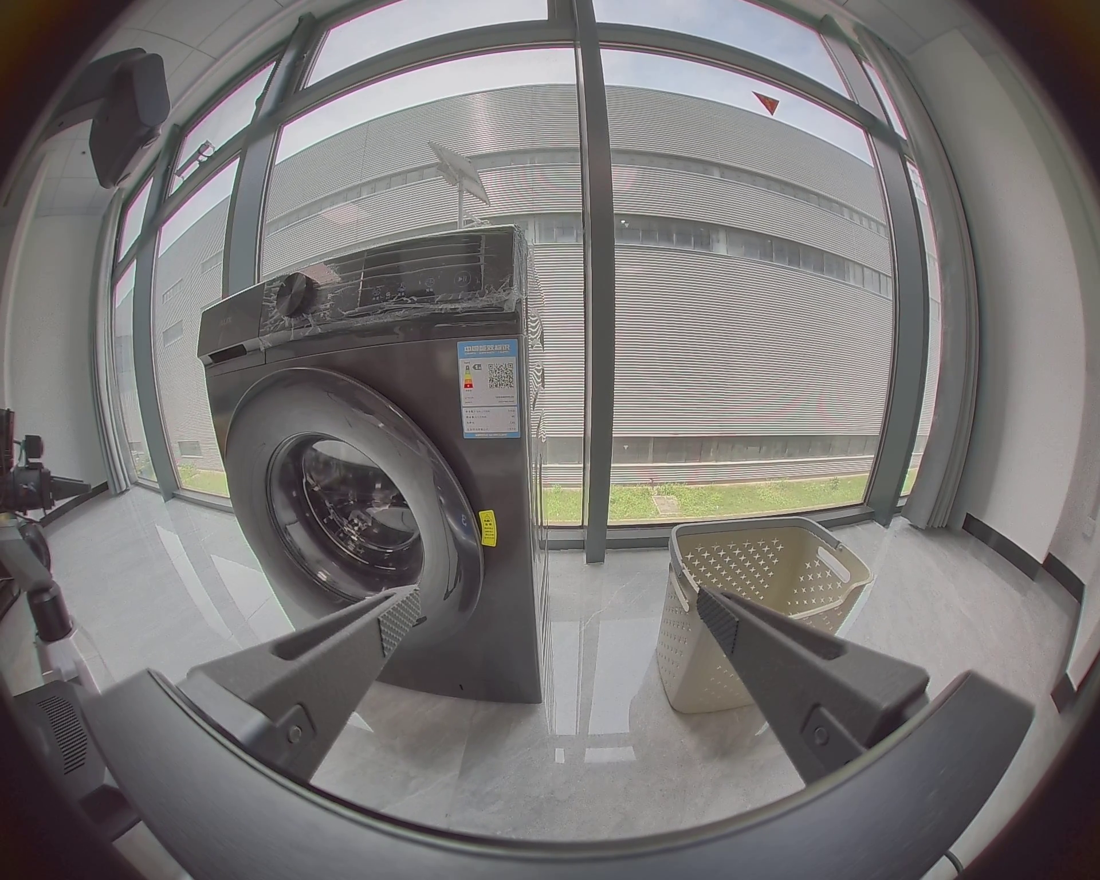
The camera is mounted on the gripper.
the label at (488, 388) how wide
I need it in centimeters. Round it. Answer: ~7 cm
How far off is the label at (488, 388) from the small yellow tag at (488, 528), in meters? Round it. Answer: ~0.18 m
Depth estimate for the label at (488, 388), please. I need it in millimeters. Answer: ~318 mm
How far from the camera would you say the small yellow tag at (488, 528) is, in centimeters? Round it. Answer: ~37 cm
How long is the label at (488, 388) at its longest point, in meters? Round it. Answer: ~0.11 m
